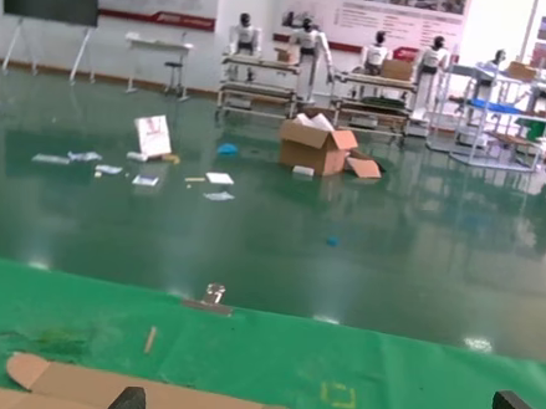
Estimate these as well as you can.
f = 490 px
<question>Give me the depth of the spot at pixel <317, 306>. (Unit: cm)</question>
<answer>About 240.9 cm.</answer>
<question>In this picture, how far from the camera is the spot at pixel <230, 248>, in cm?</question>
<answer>About 286.5 cm.</answer>
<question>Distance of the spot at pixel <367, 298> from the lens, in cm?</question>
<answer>About 253.0 cm.</answer>
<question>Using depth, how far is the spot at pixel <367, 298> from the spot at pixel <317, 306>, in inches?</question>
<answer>About 11.7 in.</answer>
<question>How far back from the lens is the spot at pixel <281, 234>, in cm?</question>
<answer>About 317.0 cm.</answer>
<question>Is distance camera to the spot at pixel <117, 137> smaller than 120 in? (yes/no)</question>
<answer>No.</answer>
